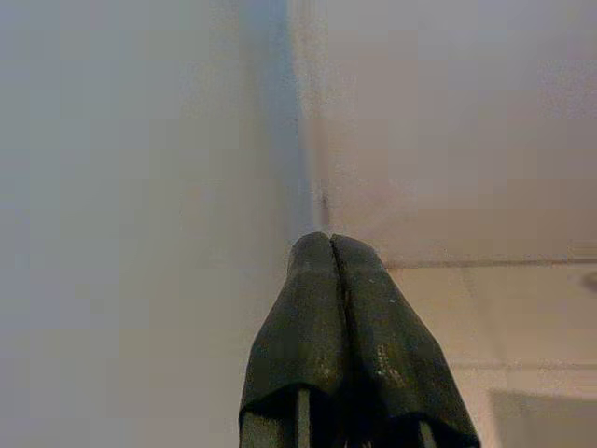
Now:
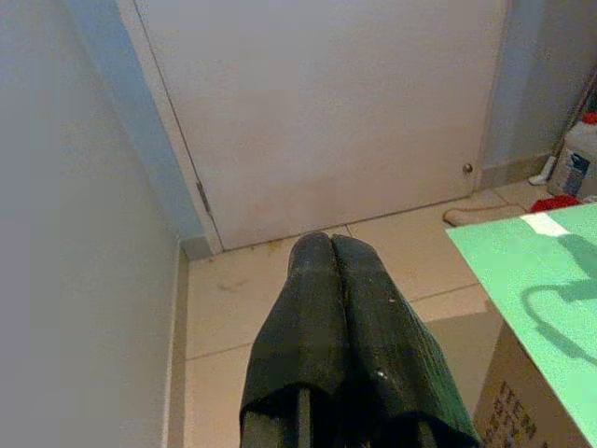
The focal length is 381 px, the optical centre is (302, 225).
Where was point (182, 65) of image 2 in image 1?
[335, 82]
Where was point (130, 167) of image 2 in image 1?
[268, 172]
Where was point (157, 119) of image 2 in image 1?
[300, 130]
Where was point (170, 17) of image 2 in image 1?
[334, 36]
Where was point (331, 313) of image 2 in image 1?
on the gripper
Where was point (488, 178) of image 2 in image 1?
out of view
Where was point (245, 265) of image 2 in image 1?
hidden
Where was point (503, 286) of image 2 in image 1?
out of view
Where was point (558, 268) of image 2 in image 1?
out of view
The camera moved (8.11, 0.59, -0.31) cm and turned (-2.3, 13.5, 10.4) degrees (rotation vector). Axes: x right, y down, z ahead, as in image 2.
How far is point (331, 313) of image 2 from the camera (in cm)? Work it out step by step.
Same point in image 1: it moves with the camera, so can't triangulate
Depth ≈ 6.4 cm
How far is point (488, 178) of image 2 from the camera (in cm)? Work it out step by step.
Same point in image 1: out of view, so can't triangulate
Depth ≈ 124.2 cm
